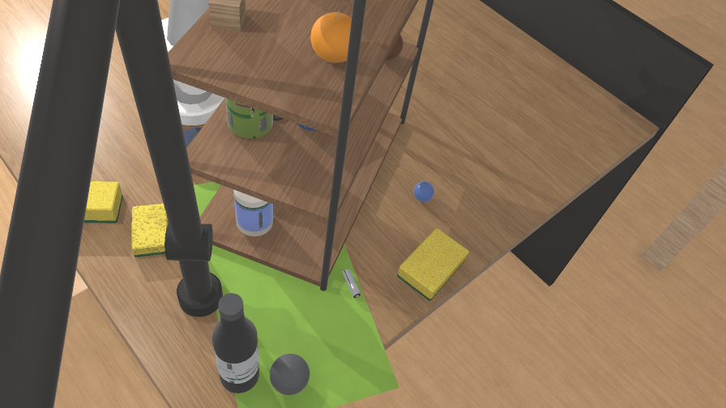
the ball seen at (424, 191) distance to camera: 114.8 cm
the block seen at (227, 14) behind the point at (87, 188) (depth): 40.5 cm
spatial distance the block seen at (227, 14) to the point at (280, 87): 13.0 cm
